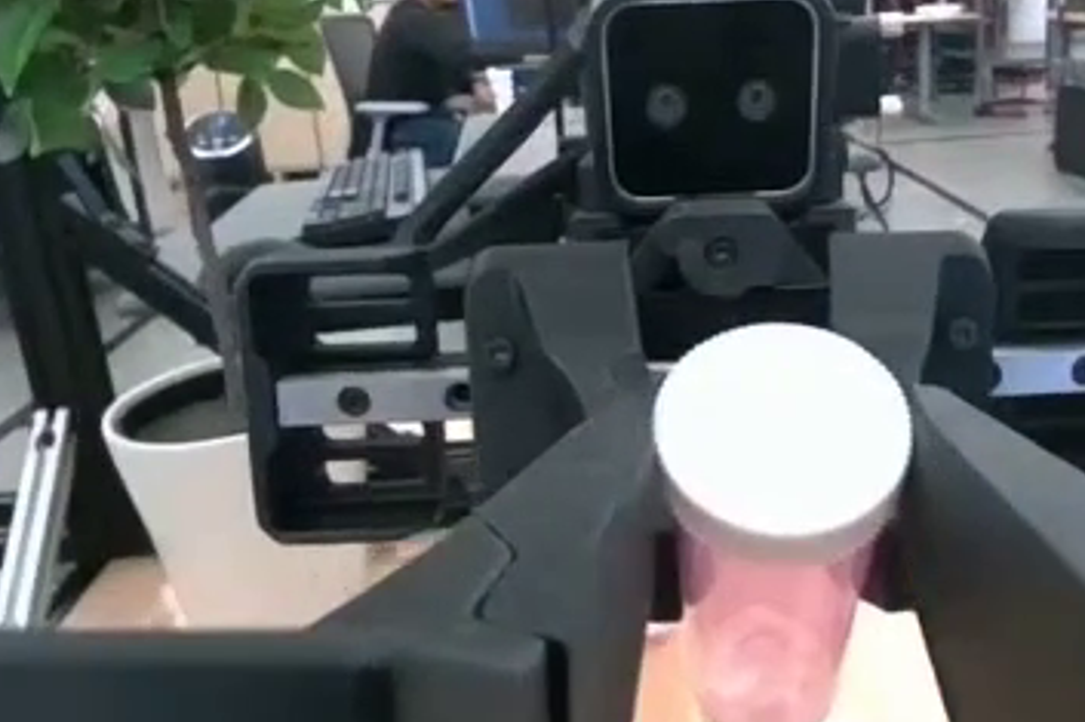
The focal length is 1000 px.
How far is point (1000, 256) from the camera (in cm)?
18.7
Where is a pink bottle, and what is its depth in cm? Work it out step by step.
Pixel: (779, 410)
Edge pixels: (681, 547), (891, 514)
Span in pixels = √((891 - 681)² + (547 - 514)²) = 213 px
True span ≈ 2.2 cm
Distance from the camera = focal length · true span / span in pixels = 1000 · 2.2 / 213 = 10.3 cm
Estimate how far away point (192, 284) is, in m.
0.62
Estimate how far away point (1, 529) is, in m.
0.65
